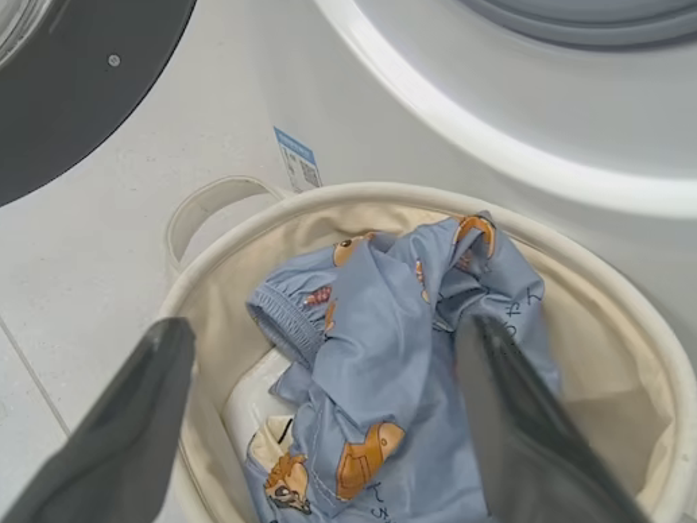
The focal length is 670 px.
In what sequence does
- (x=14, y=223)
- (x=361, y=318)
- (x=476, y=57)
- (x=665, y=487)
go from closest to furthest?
(x=665, y=487) → (x=361, y=318) → (x=476, y=57) → (x=14, y=223)

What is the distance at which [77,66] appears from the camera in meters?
0.440

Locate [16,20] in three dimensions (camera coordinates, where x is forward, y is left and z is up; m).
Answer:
(0.408, 0.210, 0.152)

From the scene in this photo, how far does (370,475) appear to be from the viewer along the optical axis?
1.128 ft

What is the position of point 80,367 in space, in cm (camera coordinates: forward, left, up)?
(69.9, 28.4, -11.2)

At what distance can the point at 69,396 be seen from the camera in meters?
0.671

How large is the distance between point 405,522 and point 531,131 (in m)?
0.238

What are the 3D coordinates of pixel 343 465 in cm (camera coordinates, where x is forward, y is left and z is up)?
(34.1, 0.3, -10.3)

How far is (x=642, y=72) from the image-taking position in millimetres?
329

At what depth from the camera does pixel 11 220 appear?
36.46 inches

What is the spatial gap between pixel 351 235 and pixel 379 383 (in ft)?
0.583

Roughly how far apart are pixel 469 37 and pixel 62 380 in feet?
1.759

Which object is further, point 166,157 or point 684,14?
point 166,157

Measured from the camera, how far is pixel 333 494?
0.348 metres

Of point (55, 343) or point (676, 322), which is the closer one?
point (676, 322)

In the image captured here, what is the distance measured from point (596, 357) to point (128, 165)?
765mm

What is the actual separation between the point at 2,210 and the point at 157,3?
25.12 inches

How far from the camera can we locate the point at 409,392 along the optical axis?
0.347m

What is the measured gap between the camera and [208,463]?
372mm

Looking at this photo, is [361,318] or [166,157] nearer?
[361,318]

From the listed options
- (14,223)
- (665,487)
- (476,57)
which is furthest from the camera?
(14,223)

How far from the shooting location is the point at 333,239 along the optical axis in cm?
50.1

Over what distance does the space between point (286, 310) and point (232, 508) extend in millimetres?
136
